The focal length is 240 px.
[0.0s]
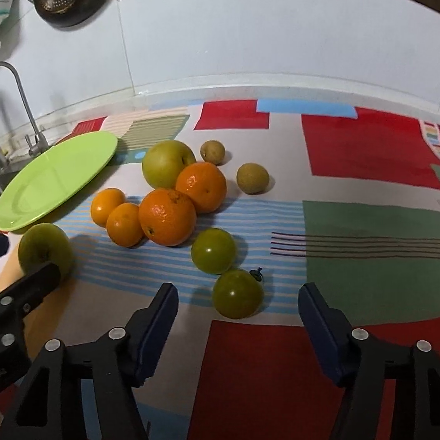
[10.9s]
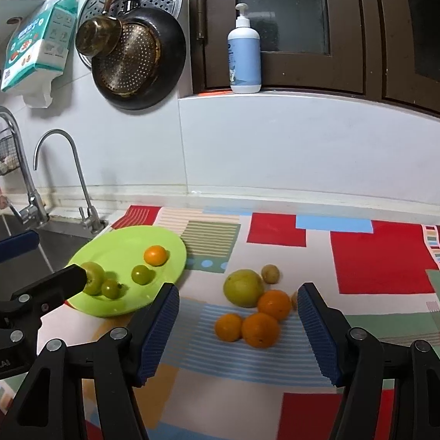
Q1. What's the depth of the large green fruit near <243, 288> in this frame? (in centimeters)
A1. In this image, the depth of the large green fruit near <243, 288> is roughly 27.6cm.

